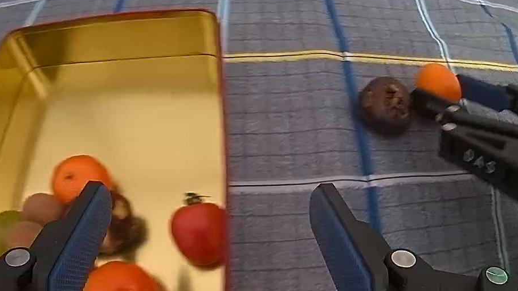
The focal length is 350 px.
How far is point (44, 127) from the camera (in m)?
0.250
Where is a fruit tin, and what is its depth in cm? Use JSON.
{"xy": [126, 90], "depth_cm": 26.6}
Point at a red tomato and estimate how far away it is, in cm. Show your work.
Position in the image: (199, 224)
Edges: (170, 229), (226, 231)
Apparent size = √((226 − 170)² + (231 − 229)²) = 56 px
Physical size ≈ 2.9 cm
Depth = focal length × physical size / apparent size = 350 × 2.9 / 56 = 18.1 cm
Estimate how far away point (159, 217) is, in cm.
20.5
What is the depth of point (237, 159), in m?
0.225
